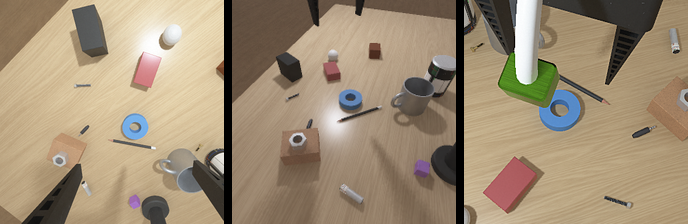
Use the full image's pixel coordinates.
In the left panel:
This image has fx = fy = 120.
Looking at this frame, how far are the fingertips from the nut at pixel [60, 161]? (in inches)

11.3 in

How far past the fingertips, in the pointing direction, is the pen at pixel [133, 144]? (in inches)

8.6 in

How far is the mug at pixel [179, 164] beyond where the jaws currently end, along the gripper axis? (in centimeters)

16.7 cm

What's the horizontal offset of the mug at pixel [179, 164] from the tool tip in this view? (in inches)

5.1 in right

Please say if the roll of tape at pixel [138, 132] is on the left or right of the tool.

Right

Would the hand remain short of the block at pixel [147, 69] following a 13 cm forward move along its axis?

Yep

